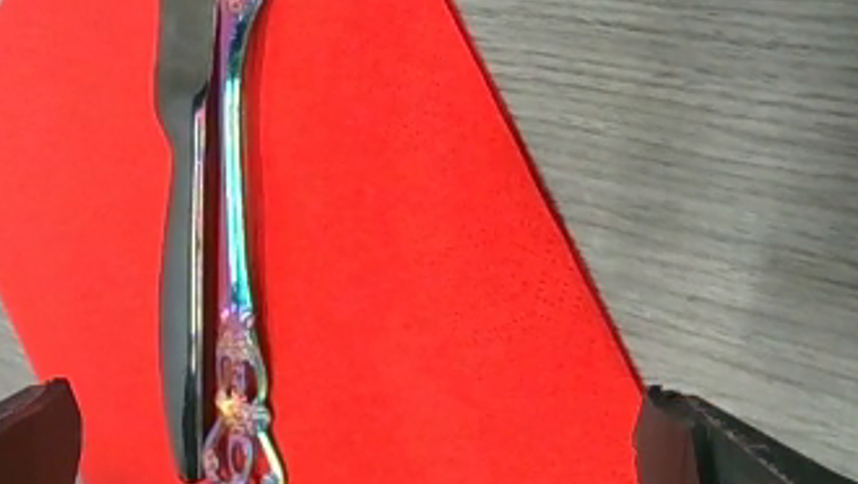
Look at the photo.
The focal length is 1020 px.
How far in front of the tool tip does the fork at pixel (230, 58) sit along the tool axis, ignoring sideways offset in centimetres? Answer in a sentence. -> Along the tool axis, the fork at pixel (230, 58) sits beyond the tool tip by 10.4 cm.
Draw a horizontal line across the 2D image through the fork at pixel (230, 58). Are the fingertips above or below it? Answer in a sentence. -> In the 2D image, the fingertips are below the fork at pixel (230, 58).
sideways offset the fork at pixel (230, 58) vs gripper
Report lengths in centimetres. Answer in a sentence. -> The side-to-side move that centers the gripper on the fork at pixel (230, 58) is 3.0 cm to the left.
